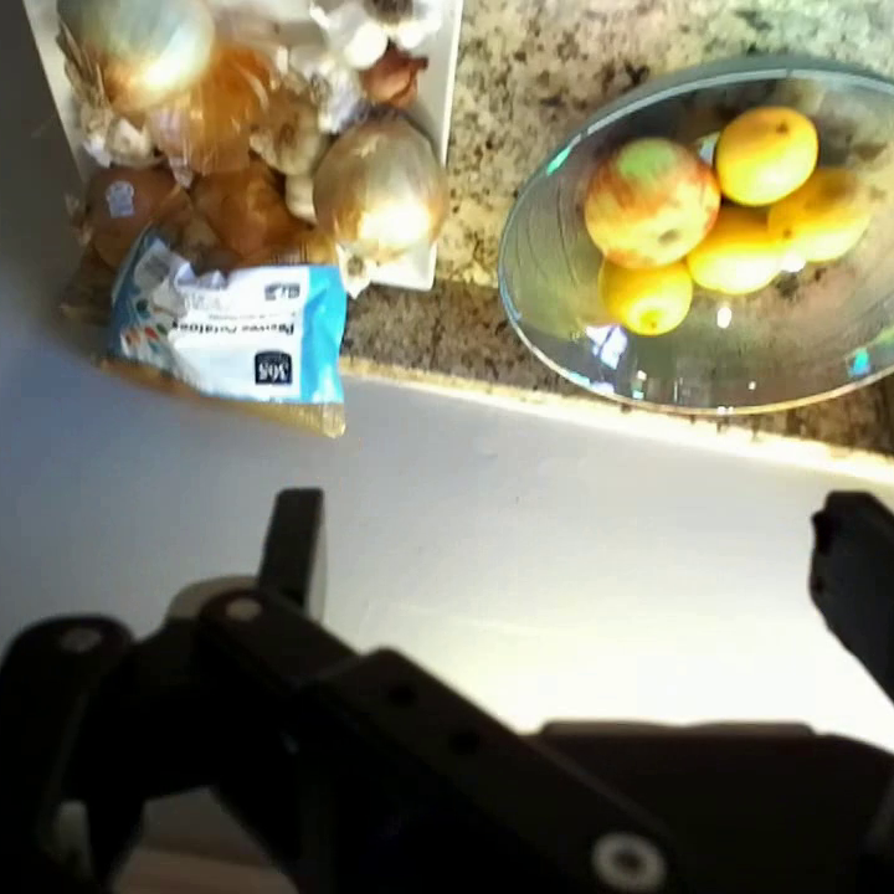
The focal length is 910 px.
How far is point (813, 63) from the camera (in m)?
0.48
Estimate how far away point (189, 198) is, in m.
0.64
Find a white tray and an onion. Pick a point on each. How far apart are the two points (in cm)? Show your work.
White tray: pixel (428, 103), depth ≈ 57.9 cm
Onion: pixel (379, 175), depth ≈ 57.1 cm
Offset across the image ≈ 5.7 cm
Depth offset = 57.9 - 57.1 = 0.8 cm
Distance = √(offset across the image² + depth offset²) = √(5.7² + 0.8²) = 5.8 cm
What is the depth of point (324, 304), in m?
0.66
